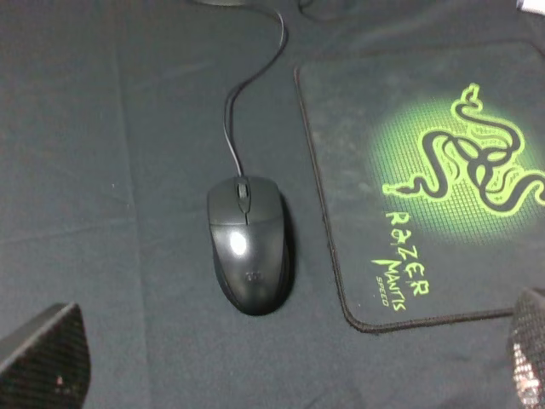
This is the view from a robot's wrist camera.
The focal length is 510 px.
Tell me the distance from the camera to point (492, 342).

36.9 cm

From the camera, how far is point (92, 394)?

34.9 cm

Checking: how far is point (492, 342) from point (413, 53)?

28.3 cm

distance camera point (413, 53)

50.8 cm

Distance from camera: which is greater, point (364, 297) or point (238, 54)?

Point (238, 54)

Depth to point (174, 385), please.

35.3 cm

From this vantage point, how far off is point (453, 373)?

35.8 cm

